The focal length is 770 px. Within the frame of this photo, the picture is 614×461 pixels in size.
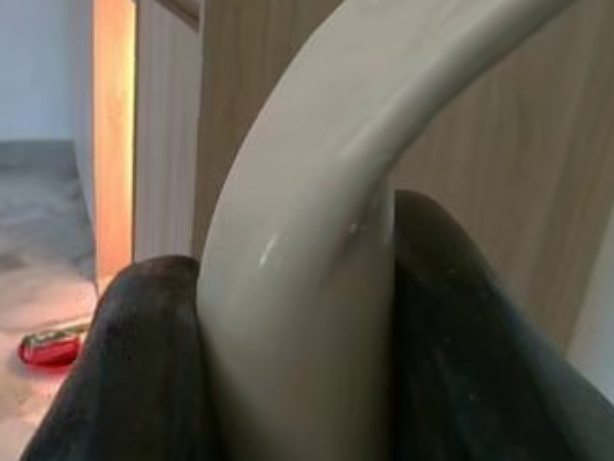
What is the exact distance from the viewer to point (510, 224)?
762mm

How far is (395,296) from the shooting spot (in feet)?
0.24

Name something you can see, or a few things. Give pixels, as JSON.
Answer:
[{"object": "hooked grip", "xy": [385, 63]}]

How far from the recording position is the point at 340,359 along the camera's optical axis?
2.76 inches

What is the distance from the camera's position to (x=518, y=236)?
0.77m

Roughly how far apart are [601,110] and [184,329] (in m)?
0.72

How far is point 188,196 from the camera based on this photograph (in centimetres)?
69.1

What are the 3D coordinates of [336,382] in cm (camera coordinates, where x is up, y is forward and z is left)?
(-1.4, 7.1, -0.3)

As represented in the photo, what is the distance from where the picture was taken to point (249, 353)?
71 millimetres

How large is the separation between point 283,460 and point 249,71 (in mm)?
579

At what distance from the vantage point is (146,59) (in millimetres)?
889

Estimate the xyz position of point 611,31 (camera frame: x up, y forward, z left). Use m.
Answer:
(0.168, 0.700, -0.254)

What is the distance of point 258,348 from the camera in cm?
7.0
